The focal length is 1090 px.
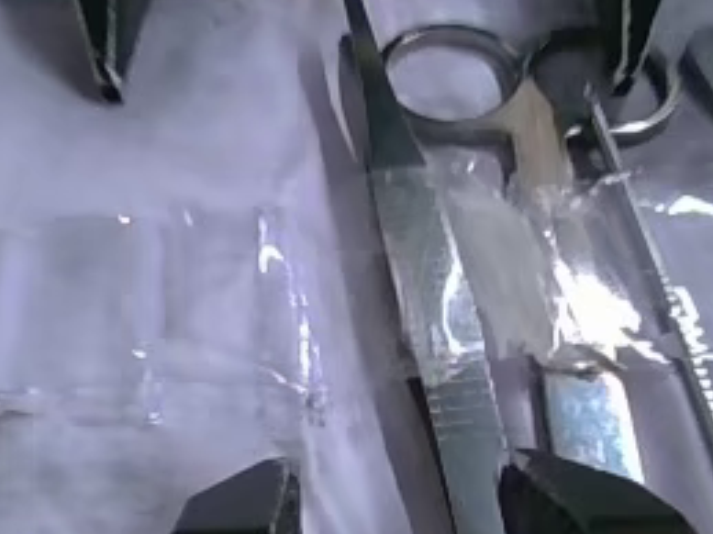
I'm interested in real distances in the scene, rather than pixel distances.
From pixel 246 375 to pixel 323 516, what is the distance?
0.064ft

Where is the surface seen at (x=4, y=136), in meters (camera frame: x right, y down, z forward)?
(-0.050, -0.018, 0.153)

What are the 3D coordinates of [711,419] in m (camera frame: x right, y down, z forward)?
(0.039, 0.017, 0.121)

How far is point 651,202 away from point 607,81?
0.024 meters

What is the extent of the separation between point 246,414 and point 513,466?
0.116ft

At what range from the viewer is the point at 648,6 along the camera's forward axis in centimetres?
15.6

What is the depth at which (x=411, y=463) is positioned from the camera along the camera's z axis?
0.377ft

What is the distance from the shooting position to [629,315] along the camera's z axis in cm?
13.0

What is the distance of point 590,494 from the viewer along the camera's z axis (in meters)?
0.083

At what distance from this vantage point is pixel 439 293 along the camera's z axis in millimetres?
129

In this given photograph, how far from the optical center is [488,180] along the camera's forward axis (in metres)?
0.145

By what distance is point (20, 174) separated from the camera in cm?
14.8

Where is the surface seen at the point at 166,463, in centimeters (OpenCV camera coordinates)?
(-2.0, 2.1, 11.4)

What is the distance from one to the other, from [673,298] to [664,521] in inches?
2.29

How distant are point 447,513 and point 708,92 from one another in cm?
7.9

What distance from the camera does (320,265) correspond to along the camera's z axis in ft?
0.446

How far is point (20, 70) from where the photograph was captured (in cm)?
16.3

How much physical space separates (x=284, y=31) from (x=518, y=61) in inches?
1.41
